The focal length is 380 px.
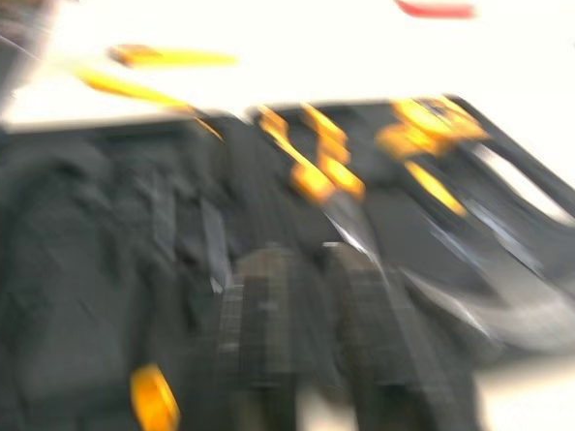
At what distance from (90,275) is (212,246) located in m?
0.062

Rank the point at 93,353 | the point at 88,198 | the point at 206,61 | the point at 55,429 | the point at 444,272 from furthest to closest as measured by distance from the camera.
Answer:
the point at 206,61
the point at 88,198
the point at 444,272
the point at 93,353
the point at 55,429

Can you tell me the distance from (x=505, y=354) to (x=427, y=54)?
1.444 feet

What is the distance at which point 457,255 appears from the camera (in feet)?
0.666

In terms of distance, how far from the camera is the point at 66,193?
0.813 ft

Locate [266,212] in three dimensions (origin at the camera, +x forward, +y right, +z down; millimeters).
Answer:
(220, -12, -2)

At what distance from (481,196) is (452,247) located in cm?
5.5

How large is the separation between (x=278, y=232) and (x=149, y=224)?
0.251 feet

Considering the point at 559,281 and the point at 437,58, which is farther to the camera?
the point at 437,58

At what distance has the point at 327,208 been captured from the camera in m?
0.228

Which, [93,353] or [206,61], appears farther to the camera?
[206,61]

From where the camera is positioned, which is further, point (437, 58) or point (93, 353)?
point (437, 58)

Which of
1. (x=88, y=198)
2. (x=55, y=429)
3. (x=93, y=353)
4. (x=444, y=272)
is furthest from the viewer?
(x=88, y=198)

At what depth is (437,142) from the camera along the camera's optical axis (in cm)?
28.8

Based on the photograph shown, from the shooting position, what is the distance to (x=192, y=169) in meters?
0.258

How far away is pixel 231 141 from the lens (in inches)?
10.79

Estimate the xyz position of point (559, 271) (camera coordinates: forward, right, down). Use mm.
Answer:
(200, 142, 29)

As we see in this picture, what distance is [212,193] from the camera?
0.773 feet

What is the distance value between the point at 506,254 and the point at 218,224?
160 mm

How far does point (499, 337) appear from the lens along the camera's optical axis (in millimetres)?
169

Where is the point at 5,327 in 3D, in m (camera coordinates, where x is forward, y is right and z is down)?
(0.175, -0.133, 0.053)

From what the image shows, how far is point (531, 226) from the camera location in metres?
0.224

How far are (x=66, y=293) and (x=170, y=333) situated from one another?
0.057m
